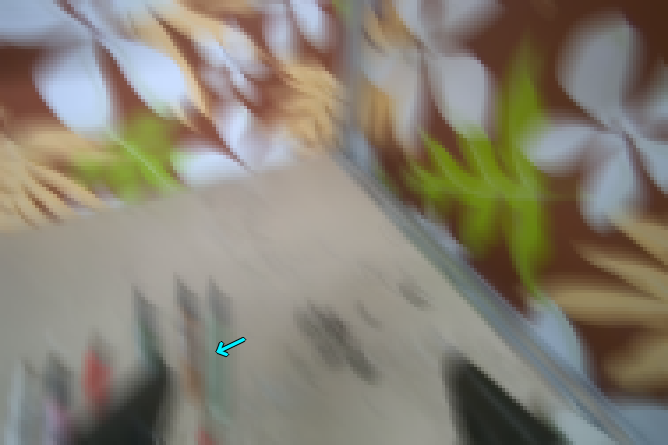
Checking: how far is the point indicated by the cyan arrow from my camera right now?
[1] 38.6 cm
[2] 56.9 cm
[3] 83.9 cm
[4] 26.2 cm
4
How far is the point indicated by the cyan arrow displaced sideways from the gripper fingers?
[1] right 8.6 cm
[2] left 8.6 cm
2
